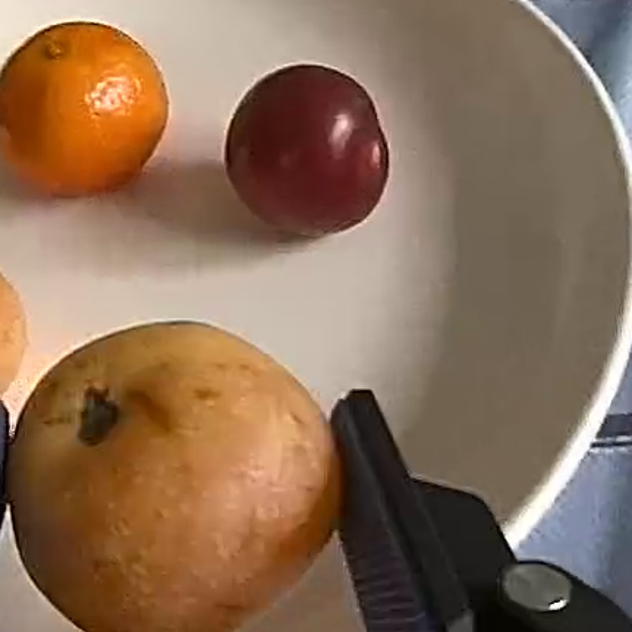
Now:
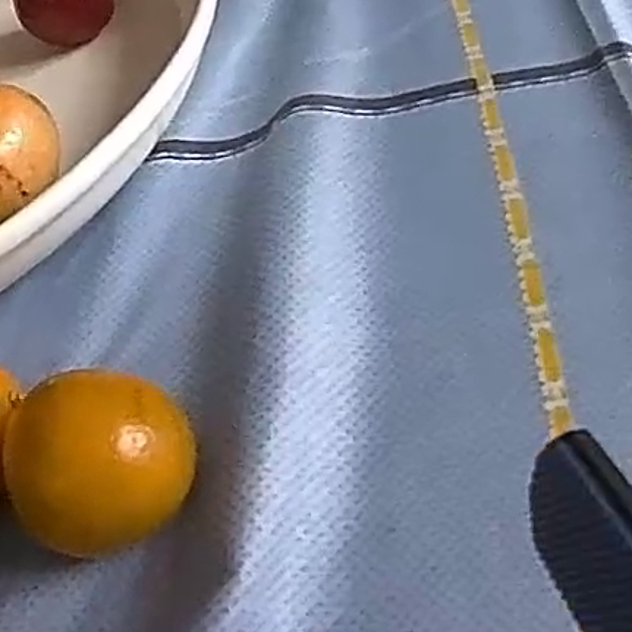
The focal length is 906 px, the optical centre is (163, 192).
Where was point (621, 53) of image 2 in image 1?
out of view
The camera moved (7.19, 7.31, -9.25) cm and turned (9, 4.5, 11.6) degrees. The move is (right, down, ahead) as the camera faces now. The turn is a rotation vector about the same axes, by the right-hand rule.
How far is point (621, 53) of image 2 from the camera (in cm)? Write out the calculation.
Match in image 1: out of view, so can't triangulate
Depth ≈ 23.2 cm
